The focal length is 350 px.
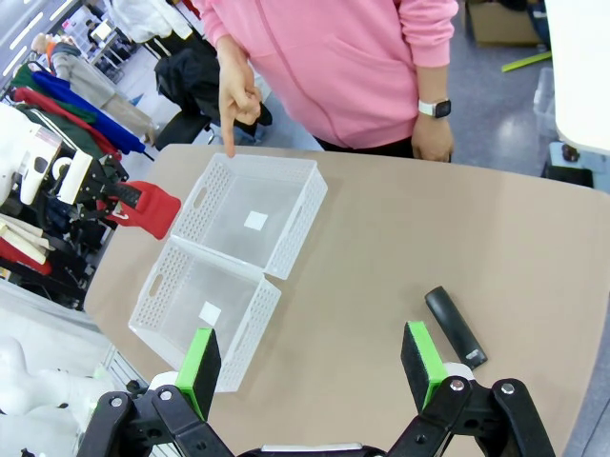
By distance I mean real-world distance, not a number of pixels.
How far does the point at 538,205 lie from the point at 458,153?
125.3 centimetres

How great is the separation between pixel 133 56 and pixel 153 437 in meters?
6.50

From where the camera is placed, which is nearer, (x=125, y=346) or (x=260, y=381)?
(x=260, y=381)

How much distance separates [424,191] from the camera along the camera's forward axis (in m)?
0.54

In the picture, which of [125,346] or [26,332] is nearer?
[125,346]

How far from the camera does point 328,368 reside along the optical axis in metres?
0.49

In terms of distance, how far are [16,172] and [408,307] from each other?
0.65 meters

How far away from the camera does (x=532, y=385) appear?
1.134 feet

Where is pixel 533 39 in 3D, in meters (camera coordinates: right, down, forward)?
(1.359, -1.169, 1.507)

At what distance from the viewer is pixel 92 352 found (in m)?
1.86

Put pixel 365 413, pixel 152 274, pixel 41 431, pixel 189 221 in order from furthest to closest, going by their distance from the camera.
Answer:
pixel 41 431 > pixel 189 221 > pixel 152 274 > pixel 365 413

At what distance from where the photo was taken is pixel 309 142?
210.3cm

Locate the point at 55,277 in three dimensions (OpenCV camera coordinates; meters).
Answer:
(-2.074, 0.353, 2.336)

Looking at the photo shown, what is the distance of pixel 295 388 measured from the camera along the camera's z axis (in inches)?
19.86

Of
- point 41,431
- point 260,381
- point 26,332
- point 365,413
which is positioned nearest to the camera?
point 365,413

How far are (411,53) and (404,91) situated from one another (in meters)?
0.08

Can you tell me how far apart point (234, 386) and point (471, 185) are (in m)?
0.51

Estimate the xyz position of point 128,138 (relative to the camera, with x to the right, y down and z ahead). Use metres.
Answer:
(-1.079, -0.588, 1.863)

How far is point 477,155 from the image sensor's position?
1.51 m

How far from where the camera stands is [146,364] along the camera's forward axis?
681 mm

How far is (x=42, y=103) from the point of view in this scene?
136.1cm

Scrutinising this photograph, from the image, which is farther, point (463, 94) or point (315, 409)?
point (463, 94)

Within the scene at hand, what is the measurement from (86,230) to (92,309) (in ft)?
8.45
